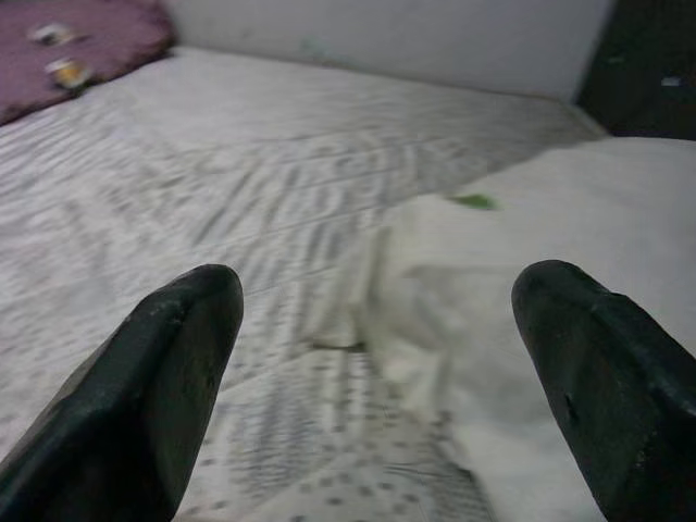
1. What is the direct line distance between point (x=172, y=114) and point (x=500, y=404) in meters?
0.839 meters
2. Point (x=172, y=114) — depth in meters?
0.890 meters
3. Where along the depth axis is point (x=278, y=390), counting from the camera in meters?
0.379 meters
4. Can you tell me whether point (x=500, y=404) or point (x=39, y=365) is closer to the camera?
point (x=500, y=404)
